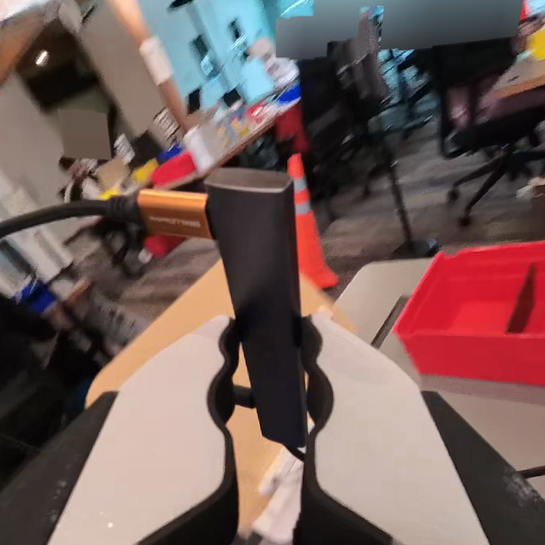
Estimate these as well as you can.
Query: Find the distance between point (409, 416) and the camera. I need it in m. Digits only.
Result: 0.08
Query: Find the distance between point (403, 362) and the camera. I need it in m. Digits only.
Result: 0.69
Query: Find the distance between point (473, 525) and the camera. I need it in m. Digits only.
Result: 0.06
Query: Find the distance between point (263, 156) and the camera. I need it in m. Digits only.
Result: 5.00
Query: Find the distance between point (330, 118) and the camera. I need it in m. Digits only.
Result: 3.23
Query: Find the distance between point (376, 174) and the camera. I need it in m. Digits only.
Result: 3.72
